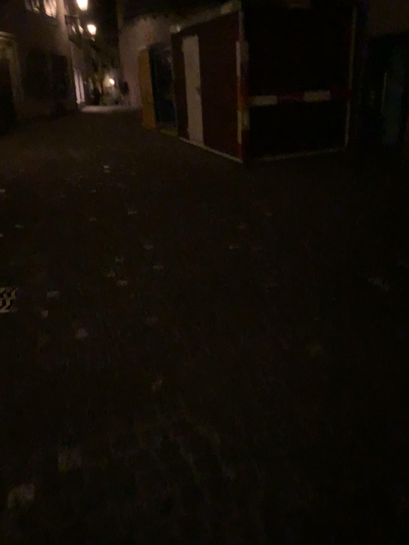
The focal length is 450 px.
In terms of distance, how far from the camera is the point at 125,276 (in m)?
3.48

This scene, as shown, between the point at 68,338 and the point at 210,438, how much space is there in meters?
1.21

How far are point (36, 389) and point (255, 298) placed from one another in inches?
57.1

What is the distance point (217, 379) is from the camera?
2.23 meters

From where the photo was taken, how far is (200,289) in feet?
10.4

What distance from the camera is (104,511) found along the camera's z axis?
158 centimetres

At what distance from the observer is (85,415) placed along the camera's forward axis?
2037mm

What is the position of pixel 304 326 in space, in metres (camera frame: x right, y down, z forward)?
(0.59, 0.34, 2.64)

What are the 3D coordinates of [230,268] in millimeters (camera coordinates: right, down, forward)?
(203, 13, 3492)

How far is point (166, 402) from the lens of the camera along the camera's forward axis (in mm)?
2086

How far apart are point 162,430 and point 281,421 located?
508 mm

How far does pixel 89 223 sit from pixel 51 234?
427 mm

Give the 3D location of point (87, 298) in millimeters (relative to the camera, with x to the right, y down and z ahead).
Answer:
(-814, 221, 3182)

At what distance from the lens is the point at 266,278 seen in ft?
10.7

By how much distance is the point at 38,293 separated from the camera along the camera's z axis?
3.31 m

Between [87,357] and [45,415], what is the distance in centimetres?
47

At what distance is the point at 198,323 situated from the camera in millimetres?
2748
